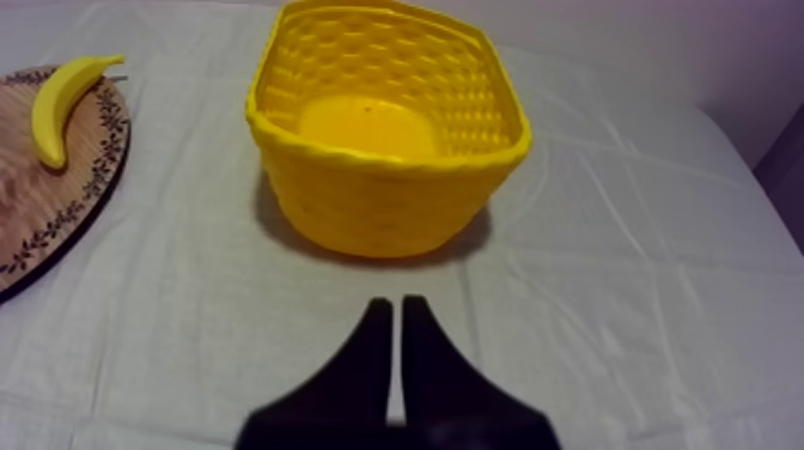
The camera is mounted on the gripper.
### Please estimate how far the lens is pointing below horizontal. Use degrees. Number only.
47

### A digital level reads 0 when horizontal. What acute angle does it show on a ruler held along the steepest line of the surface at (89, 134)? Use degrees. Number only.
9

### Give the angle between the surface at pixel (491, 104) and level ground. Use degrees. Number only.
82

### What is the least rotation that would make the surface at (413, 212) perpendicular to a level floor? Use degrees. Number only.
7

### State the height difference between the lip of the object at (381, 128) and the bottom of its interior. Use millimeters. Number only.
105

